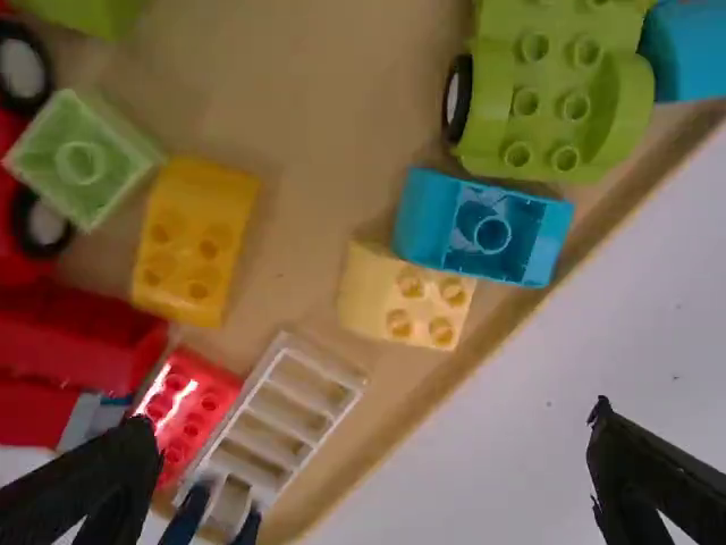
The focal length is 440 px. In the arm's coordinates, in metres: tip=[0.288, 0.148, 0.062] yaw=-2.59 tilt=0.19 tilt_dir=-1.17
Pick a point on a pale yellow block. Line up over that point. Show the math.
Pale yellow block: pixel (411, 298)
Where the gripper would land: (369, 317)
Offset right in the picture ≈ 0.016 m
Offset up in the picture ≈ 0.008 m
Picture right, in the arm's axes = (cos(yaw), sin(yaw)) = (cos(-2.59), sin(-2.59)) = (-0.852, -0.524)
Picture up, in the arm's axes = (-sin(yaw), cos(yaw)) = (0.524, -0.852)
Move = offset right × picture right + offset up × picture up = 0.016 × (-0.852, -0.524) + 0.008 × (0.524, -0.852) = (-0.009, -0.015) m
Target = tip + move = (0.288, 0.148) + (-0.009, -0.015) = (0.279, 0.133) m
Length of the move = √((-0.009)² + (-0.015)²) = 0.017 m
Lined up to begin with (within 0.02 m)? 0.017 < 0.02, so yes
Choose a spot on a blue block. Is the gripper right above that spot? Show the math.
Blue block: pixel (481, 226)
Where the gripper would land: (369, 317)
Offset right in the picture ≈ 0.041 m
Offset up in the picture ≈ 0.034 m
Picture right, in the arm's axes = (cos(yaw), sin(yaw)) = (cos(-2.59), sin(-2.59)) = (-0.852, -0.524)
Picture up, in the arm's axes = (-sin(yaw), cos(yaw)) = (0.524, -0.852)
Move = offset right × picture right + offset up × picture up = 0.041 × (-0.852, -0.524) + 0.034 × (0.524, -0.852) = (-0.017, -0.050) m
Target = tip + move = (0.288, 0.148) + (-0.017, -0.050) = (0.271, 0.098) m
Length of the move = √((-0.017)² + (-0.050)²) = 0.053 m
Lined up (within 0.02 m)? 0.053 ≥ 0.02, so no
